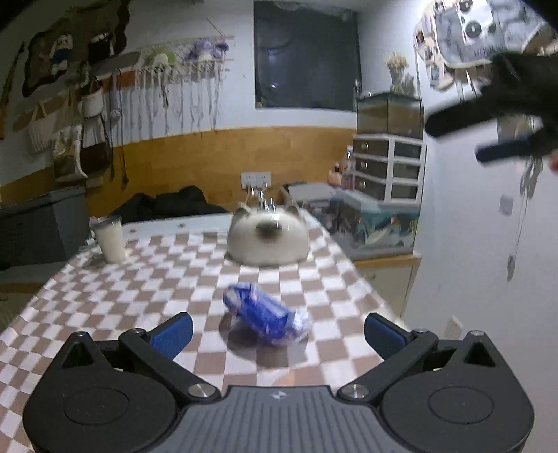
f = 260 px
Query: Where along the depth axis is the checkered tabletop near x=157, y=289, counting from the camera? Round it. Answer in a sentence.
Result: Judging by eye, the checkered tabletop near x=157, y=289 is 18 in from the camera.
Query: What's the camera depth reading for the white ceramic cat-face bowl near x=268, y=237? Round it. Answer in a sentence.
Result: The white ceramic cat-face bowl near x=268, y=237 lies at roughly 20 in from the camera.
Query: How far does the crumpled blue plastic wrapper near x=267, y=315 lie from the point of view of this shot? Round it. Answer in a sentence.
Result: The crumpled blue plastic wrapper near x=267, y=315 is at a depth of 13 in.
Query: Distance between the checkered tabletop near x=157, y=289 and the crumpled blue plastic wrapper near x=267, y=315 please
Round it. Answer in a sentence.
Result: The 3D distance between the checkered tabletop near x=157, y=289 and the crumpled blue plastic wrapper near x=267, y=315 comes to 10 in.
